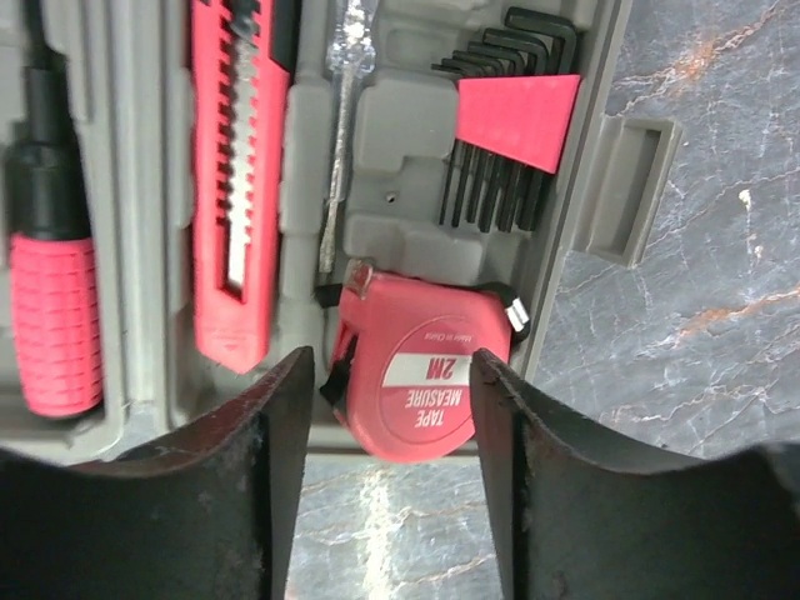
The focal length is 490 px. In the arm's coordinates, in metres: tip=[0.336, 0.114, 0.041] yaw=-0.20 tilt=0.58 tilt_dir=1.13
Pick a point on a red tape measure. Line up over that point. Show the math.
Red tape measure: at (425, 375)
Where the gripper would land: (390, 359)
Error right in the image ≈ 0.010 m
Error up in the image ≈ -0.003 m
Image right, in the arm's axes = (cos(yaw), sin(yaw)) = (cos(-0.20), sin(-0.20)) = (0.980, -0.199)
Image up, in the arm's axes = (-sin(yaw), cos(yaw)) = (0.199, 0.980)
Move = error right × image right + error up × image up = 0.010 × (0.980, -0.199) + (-0.003) × (0.199, 0.980) = (0.009, -0.005) m
Goal = tip + move = (0.336, 0.114) + (0.009, -0.005) = (0.345, 0.109) m
Distance to move = √(0.009² + (-0.005)²) = 0.010 m
Lined up already (within 0.02 m)? 0.010 < 0.02, so yes
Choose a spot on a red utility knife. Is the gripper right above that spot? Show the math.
Red utility knife: at (231, 188)
Where the gripper would land: (390, 359)
Error right in the image ≈ -0.043 m
Error up in the image ≈ 0.051 m
Image right, in the arm's axes = (cos(yaw), sin(yaw)) = (cos(-0.20), sin(-0.20)) = (0.980, -0.199)
Image up, in the arm's axes = (-sin(yaw), cos(yaw)) = (0.199, 0.980)
Move = error right × image right + error up × image up = -0.043 × (0.980, -0.199) + 0.051 × (0.199, 0.980) = (-0.032, 0.059) m
Goal = tip + move = (0.336, 0.114) + (-0.032, 0.059) = (0.304, 0.173) m
Distance to move = √((-0.032)² + 0.059²) = 0.067 m
Lined up (within 0.02 m)? 0.067 ≥ 0.02, so no
